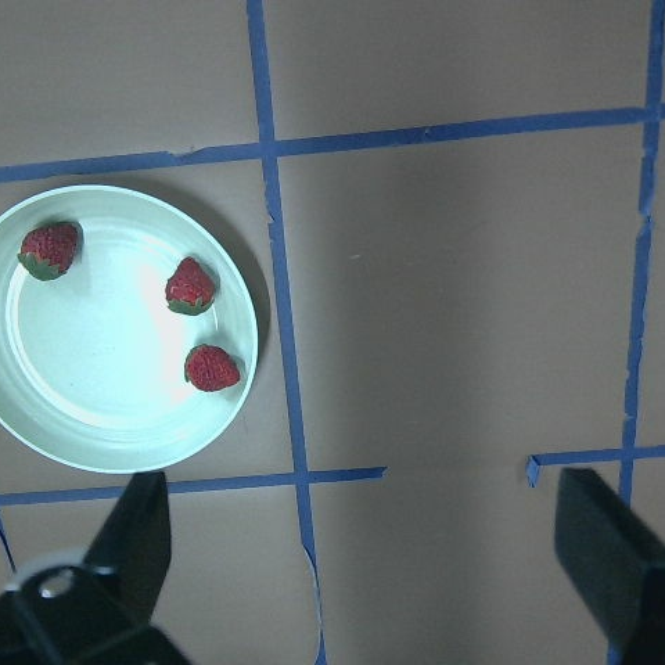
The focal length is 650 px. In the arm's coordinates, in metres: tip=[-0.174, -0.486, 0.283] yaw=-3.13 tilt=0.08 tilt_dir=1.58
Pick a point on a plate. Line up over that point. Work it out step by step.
Plate: at (74, 359)
Going straight down, the gripper lands at: (340, 269)
Error right in the image: about -0.184 m
Error up in the image: about -0.059 m
Image right, in the arm's axes = (cos(yaw), sin(yaw)) = (cos(-3.13), sin(-3.13)) = (-1.000, -0.012)
Image up, in the arm's axes = (-sin(yaw), cos(yaw)) = (0.012, -1.000)
Move = error right * image right + error up * image up = -0.184 * (-1.000, -0.012) + (-0.059) * (0.012, -1.000) = (0.183, 0.061) m
Target = tip + move = (-0.174, -0.486) + (0.183, 0.061) = (0.009, -0.425) m
Length of the move = sqrt(0.183^2 + 0.061^2) = 0.193 m
Lined up before moving (within 0.02 m)? 0.193 >= 0.02, so no
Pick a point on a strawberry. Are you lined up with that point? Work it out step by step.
Strawberry: at (209, 367)
Going straight down, the gripper lands at: (340, 269)
Error right in the image: about -0.086 m
Error up in the image: about -0.058 m
Image right, in the arm's axes = (cos(yaw), sin(yaw)) = (cos(-3.13), sin(-3.13)) = (-1.000, -0.012)
Image up, in the arm's axes = (-sin(yaw), cos(yaw)) = (0.012, -1.000)
Move = error right * image right + error up * image up = -0.086 * (-1.000, -0.012) + (-0.058) * (0.012, -1.000) = (0.085, 0.059) m
Target = tip + move = (-0.174, -0.486) + (0.085, 0.059) = (-0.089, -0.427) m
Length of the move = sqrt(0.085^2 + 0.059^2) = 0.103 m
Lined up (within 0.02 m)? 0.103 >= 0.02, so no
